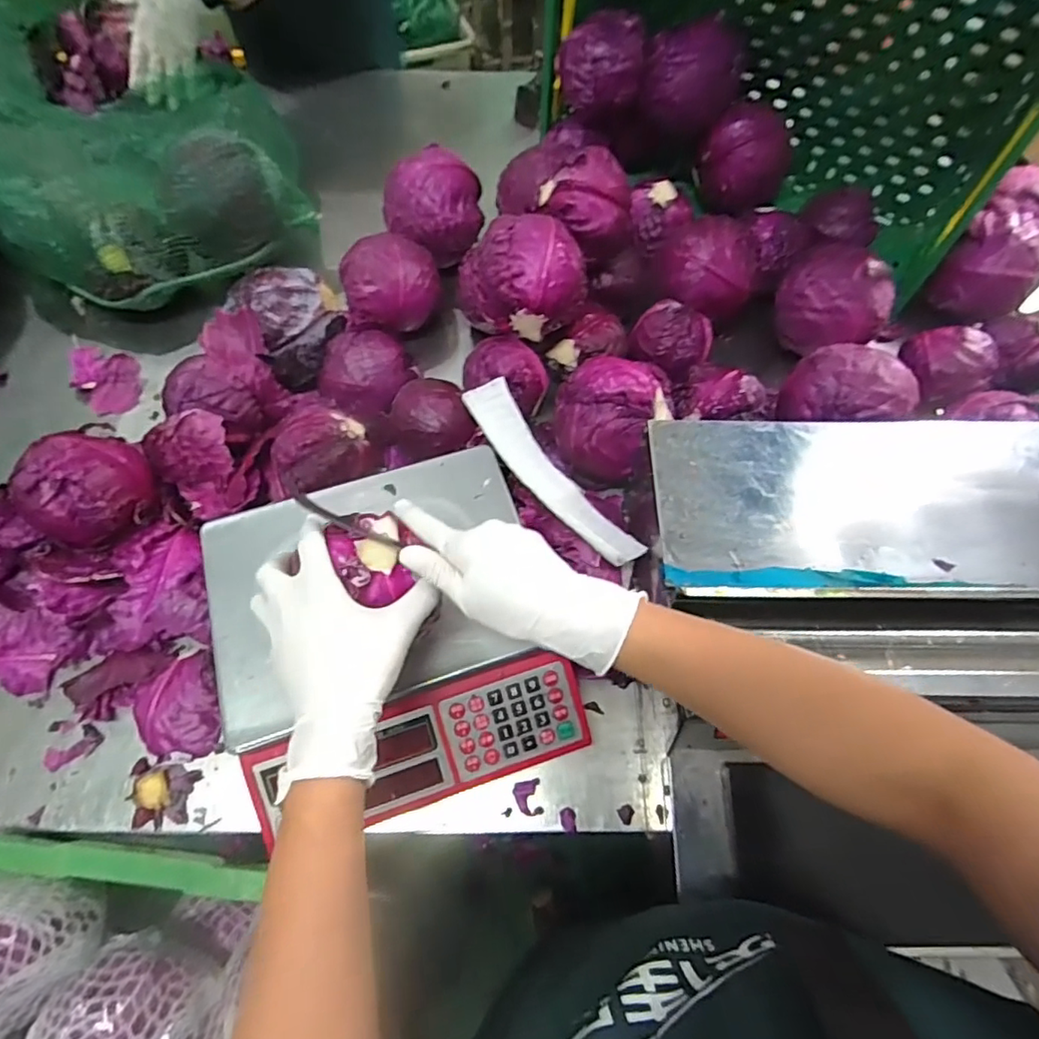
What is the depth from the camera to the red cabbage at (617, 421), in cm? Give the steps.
Edges: (610, 356), (610, 485)
Actual size parallel to the image plane ≈ 14.7 cm
Size in the image = 485 - 356 = 129 px
Focal length ≈ 570 px
Distance from the camera = focal length · actual size / size in the image = 570 · 14.7 / 129 = 65.0 cm
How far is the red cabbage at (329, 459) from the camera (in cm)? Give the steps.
Edges: (268, 486), (378, 452)
Actual size parallel to the image plane ≈ 13.0 cm
Size in the image = √((378 - 268)² + (486 - 452)²) = 115 px
Distance from the camera = focal length · actual size / size in the image = 570 · 13.0 / 115 = 64.4 cm
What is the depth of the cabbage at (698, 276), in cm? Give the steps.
Edges: (714, 215), (714, 323)
Actual size parallel to the image plane ≈ 13.9 cm
Size in the image = 323 - 215 = 108 px
Distance from the camera = focal length · actual size / size in the image = 570 · 13.9 / 108 = 73.4 cm
